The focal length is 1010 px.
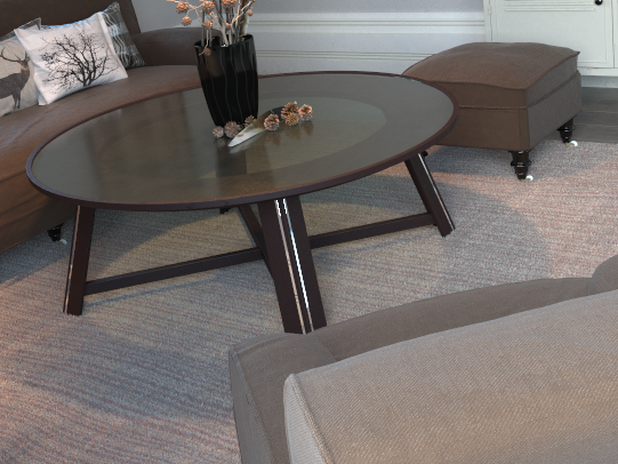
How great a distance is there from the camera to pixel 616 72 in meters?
4.17

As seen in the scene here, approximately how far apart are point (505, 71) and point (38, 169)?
1.65 meters

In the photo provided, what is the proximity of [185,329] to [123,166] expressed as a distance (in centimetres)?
50

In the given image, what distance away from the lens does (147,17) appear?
5.57 metres

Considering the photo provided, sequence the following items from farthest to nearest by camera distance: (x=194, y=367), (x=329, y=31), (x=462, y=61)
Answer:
(x=329, y=31)
(x=462, y=61)
(x=194, y=367)

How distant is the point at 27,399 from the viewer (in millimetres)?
2618

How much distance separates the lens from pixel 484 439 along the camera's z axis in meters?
0.94

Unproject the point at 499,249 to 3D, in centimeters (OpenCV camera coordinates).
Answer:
(59, 5, 315)

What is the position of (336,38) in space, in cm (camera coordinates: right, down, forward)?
(15, -106, 549)

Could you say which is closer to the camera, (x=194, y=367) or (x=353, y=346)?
(x=353, y=346)

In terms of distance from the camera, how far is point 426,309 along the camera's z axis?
1.87 metres

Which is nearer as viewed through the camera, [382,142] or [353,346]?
[353,346]

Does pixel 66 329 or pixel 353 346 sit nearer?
pixel 353 346

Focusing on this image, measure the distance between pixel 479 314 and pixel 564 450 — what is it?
87 cm

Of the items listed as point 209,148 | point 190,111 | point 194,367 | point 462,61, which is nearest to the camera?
point 194,367

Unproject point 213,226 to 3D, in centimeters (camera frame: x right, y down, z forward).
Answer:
(-35, -2, 366)

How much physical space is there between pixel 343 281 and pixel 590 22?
1.82 m

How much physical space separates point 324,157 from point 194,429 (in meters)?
0.78

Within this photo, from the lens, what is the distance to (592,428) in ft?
3.14

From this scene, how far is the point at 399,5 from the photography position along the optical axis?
524cm

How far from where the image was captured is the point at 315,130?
2923mm

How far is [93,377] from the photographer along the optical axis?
267 cm

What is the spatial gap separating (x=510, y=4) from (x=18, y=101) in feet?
6.84
